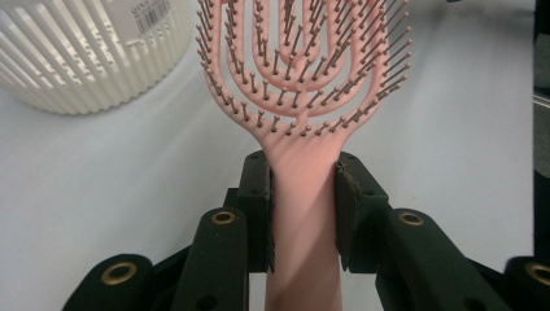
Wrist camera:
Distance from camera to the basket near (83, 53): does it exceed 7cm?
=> Yes
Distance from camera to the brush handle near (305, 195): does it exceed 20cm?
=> No
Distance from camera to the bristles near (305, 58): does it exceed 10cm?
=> No
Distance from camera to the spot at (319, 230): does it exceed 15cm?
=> No
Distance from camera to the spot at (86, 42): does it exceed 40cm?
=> No
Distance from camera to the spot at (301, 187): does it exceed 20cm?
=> No
